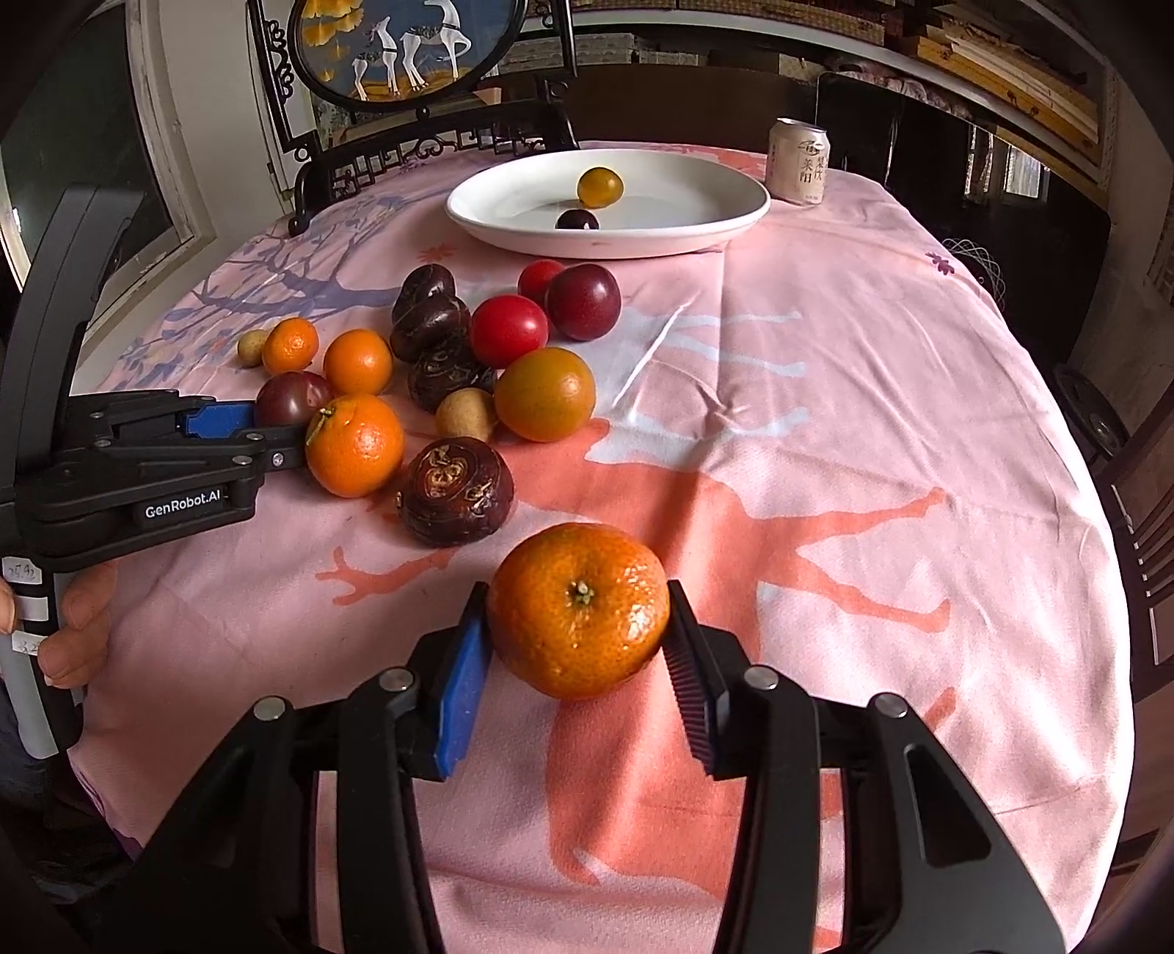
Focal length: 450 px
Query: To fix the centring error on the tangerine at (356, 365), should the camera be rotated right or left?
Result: left
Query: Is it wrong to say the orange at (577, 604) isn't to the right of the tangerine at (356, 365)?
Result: yes
